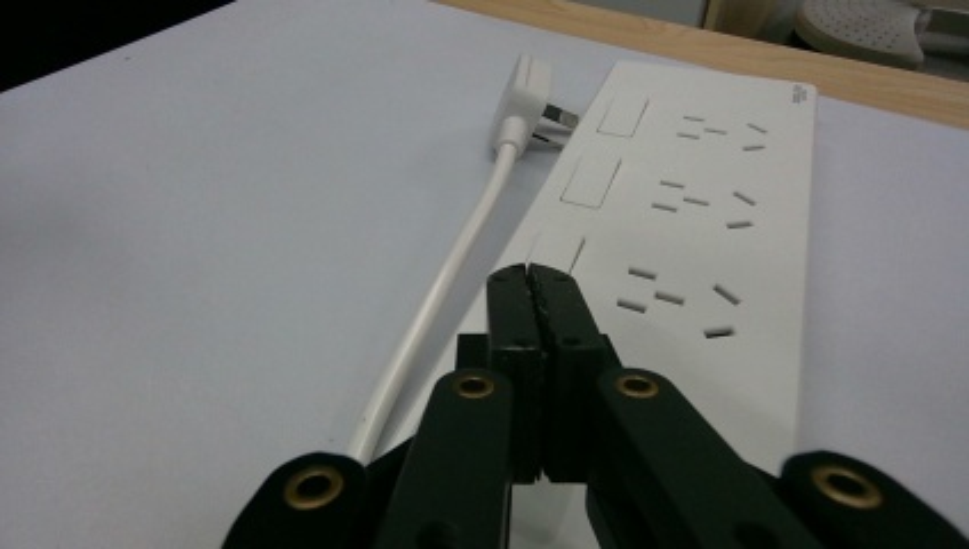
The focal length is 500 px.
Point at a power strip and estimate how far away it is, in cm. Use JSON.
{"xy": [668, 213], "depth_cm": 16.1}
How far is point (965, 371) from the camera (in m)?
0.144
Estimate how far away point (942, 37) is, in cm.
150.0
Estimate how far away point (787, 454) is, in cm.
10.5
